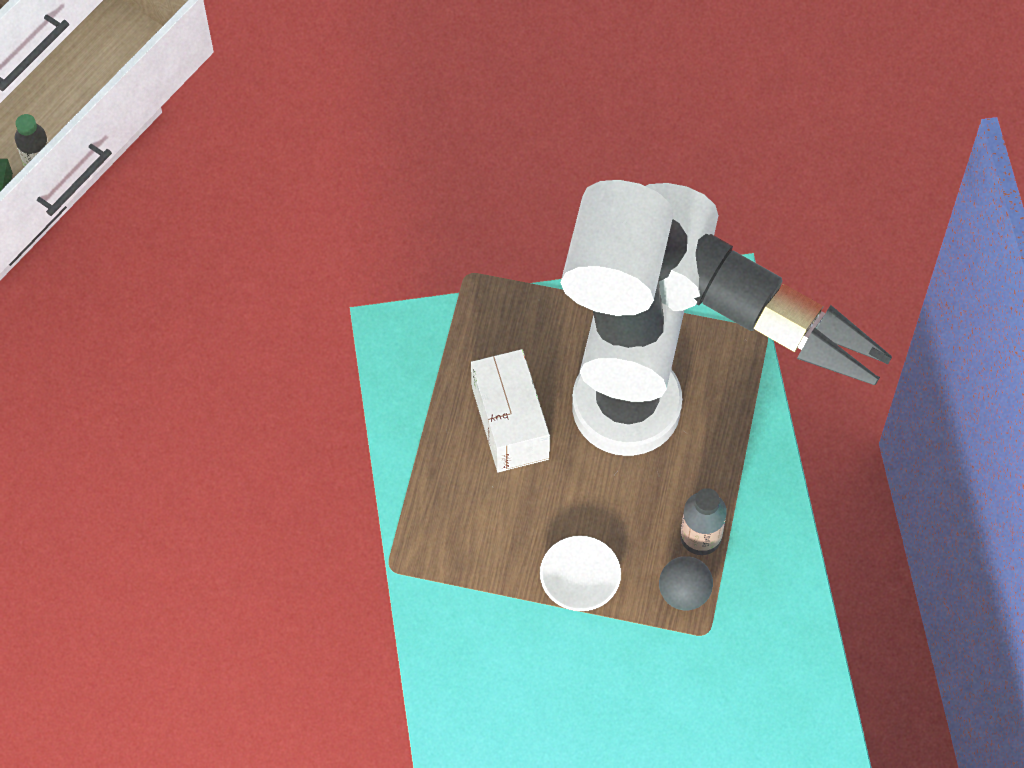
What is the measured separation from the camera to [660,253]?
2.702 metres

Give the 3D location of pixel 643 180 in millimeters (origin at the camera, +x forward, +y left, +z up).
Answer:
(4065, -225, 348)

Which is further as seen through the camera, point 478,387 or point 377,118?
point 377,118

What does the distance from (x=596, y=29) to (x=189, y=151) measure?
75.0cm

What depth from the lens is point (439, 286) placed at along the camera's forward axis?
3.972 m

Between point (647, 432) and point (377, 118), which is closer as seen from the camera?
point (647, 432)

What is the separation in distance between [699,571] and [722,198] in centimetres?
127.2

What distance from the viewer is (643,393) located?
290.2cm

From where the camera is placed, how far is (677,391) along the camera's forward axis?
3049 mm

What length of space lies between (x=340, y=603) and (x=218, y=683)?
22.6 cm

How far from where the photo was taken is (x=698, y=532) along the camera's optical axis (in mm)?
2923

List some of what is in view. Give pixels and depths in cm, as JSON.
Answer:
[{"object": "ball", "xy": [686, 583], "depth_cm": 289.8}, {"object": "bowl", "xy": [580, 573], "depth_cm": 296.9}]

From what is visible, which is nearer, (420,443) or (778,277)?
(778,277)

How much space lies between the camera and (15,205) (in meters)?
3.530

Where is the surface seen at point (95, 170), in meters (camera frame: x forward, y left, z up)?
(3.601, 0.632, 0.324)

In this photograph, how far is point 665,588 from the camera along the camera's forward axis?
2912 mm

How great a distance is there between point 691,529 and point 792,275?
44.91 inches

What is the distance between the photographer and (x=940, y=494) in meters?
3.472
